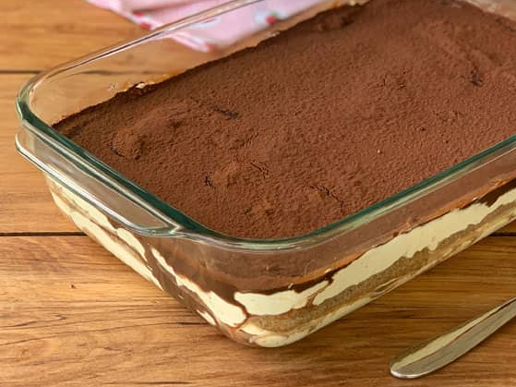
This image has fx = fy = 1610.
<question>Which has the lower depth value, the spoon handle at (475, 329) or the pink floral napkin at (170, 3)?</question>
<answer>spoon handle</answer>
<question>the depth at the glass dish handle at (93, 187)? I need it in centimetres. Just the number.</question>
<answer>82.8</answer>
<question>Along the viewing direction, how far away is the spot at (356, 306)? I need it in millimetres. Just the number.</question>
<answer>843</answer>
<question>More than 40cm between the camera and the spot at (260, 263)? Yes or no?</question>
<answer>yes</answer>
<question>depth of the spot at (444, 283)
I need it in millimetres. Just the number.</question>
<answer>871</answer>
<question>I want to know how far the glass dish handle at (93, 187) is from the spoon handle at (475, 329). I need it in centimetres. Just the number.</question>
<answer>21.1</answer>
